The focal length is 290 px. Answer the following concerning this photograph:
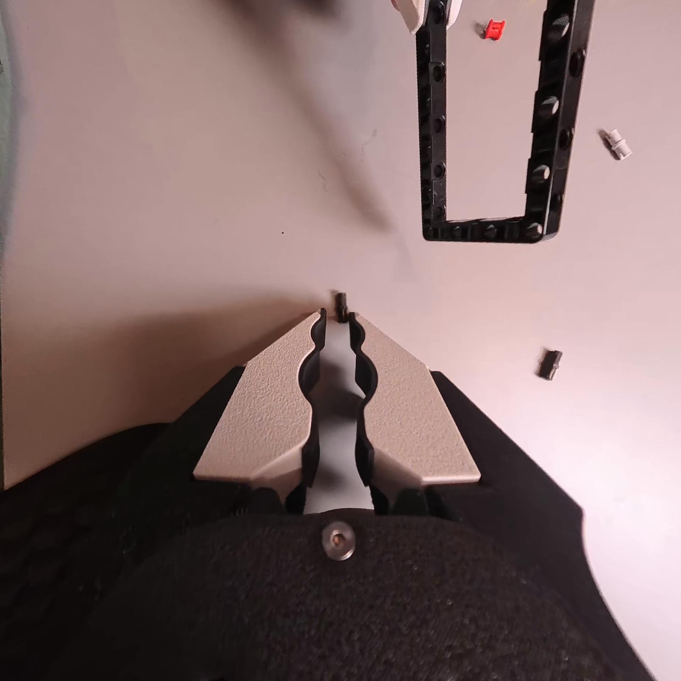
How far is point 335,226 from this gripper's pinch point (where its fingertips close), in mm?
50

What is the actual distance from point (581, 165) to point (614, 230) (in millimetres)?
41

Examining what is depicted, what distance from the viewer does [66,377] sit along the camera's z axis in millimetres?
156

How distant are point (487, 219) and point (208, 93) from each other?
0.173m

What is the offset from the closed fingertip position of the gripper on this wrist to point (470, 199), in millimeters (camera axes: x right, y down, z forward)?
(73, -64, 7)

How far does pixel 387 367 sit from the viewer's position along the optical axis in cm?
9.6

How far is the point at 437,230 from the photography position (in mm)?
127

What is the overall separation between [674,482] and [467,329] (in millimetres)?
132

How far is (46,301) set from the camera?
158 mm

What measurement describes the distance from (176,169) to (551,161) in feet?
0.589

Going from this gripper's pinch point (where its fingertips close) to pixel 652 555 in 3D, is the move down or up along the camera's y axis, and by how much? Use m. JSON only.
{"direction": "down", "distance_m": 0.124}

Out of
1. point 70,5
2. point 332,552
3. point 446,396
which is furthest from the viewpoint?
point 70,5

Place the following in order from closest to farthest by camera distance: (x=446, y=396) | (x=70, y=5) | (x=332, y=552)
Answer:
1. (x=332, y=552)
2. (x=446, y=396)
3. (x=70, y=5)

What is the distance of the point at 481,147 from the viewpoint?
161 millimetres

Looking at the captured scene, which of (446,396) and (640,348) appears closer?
(446,396)

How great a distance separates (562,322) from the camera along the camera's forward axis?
15.4 cm

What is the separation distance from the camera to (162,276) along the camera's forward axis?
15.9cm

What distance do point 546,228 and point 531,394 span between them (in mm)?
98

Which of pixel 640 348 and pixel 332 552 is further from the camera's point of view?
pixel 640 348

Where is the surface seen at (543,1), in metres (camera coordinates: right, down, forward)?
(0.118, -0.196, 0.165)

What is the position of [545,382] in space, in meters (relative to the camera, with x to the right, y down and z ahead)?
(0.110, 0.022, 0.153)

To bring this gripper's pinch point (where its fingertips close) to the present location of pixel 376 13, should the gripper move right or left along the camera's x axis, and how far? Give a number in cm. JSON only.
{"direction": "right", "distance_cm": 2.1}

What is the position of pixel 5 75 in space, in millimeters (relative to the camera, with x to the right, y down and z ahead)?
(-195, -154, 166)

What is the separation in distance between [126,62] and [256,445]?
235mm

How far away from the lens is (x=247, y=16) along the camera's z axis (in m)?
0.167

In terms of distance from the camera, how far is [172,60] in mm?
166

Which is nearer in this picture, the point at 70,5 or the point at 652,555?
the point at 652,555
